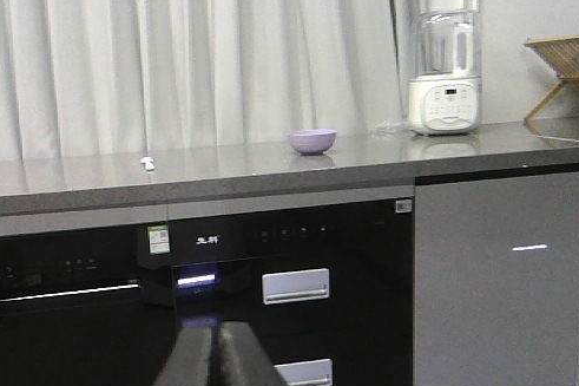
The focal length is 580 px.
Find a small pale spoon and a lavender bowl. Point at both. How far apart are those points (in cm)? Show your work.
Small pale spoon: pixel (150, 163), depth ≈ 152.9 cm
Lavender bowl: pixel (313, 141), depth ≈ 151.6 cm
Gap across the image ≈ 42.9 cm
Depth gap = 152.9 - 151.6 = 1.3 cm
Total distance = √(gap across the image² + depth gap²) = √(42.9² + 1.3²) = 42.9 cm
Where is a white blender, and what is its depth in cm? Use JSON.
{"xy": [445, 58], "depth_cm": 178.7}
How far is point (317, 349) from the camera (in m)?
1.440
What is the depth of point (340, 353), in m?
1.452
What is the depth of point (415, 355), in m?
1.481
